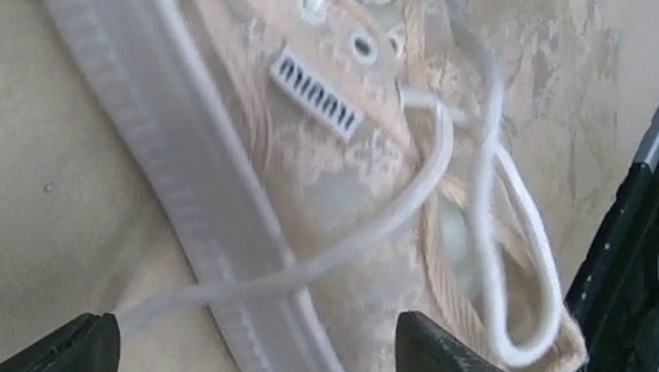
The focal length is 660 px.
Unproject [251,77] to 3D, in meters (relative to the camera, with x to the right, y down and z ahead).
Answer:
(-0.018, -0.024, 0.149)

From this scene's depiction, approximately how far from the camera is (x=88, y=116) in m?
0.175

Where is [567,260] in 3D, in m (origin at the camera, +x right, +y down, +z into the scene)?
(0.118, 0.038, 0.336)

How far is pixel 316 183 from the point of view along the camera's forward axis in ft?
0.517

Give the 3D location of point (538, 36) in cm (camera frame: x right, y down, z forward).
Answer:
(9.5, -6.9, 31.4)

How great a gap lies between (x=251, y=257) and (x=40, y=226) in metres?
0.055

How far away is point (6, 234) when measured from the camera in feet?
0.528

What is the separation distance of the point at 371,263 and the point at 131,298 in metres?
0.071

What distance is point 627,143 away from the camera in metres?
0.374

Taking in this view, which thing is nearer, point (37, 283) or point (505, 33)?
point (37, 283)

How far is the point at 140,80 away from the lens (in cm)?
15.3

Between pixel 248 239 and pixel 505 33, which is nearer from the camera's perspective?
pixel 248 239

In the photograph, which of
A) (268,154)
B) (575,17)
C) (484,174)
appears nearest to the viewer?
(268,154)

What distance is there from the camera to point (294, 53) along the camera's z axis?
0.153m

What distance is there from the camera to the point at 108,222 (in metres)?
0.179

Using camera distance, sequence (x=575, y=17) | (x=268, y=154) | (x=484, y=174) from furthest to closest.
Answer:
1. (x=575, y=17)
2. (x=484, y=174)
3. (x=268, y=154)

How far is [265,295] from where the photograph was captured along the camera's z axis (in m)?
0.170

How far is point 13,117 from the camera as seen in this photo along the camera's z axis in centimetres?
16.2

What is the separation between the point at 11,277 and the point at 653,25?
0.367 m

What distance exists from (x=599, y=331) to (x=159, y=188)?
25.0cm

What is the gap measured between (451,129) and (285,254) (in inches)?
2.15

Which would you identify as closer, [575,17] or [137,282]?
[137,282]

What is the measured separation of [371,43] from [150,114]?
0.058 metres
